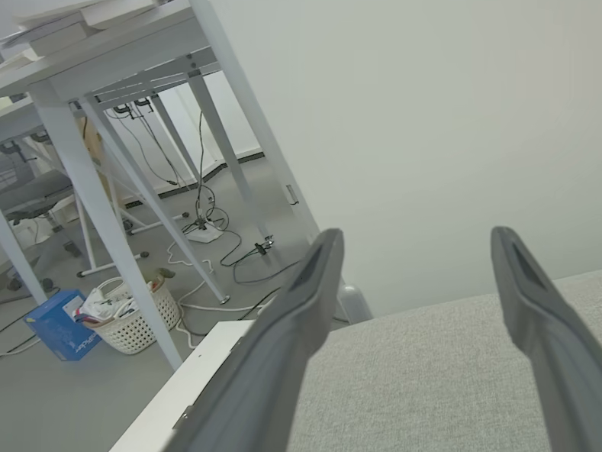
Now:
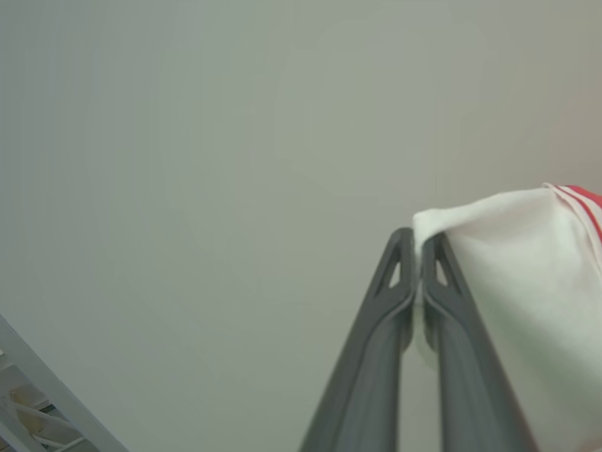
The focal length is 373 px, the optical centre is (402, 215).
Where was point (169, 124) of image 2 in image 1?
out of view
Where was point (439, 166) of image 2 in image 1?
out of view
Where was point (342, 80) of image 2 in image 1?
out of view
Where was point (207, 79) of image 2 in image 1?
out of view
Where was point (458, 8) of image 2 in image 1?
out of view
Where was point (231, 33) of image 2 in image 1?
out of view
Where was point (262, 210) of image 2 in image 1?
out of view
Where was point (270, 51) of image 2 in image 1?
out of view
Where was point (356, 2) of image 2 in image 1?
out of view
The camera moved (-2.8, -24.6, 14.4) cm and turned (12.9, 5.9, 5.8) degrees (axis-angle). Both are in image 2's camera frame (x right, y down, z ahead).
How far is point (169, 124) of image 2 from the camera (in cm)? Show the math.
In image 1: out of view, so can't triangulate
Depth ≈ 30.5 cm
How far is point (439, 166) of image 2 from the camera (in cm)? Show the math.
In image 1: out of view, so can't triangulate
Depth ≈ 33.6 cm
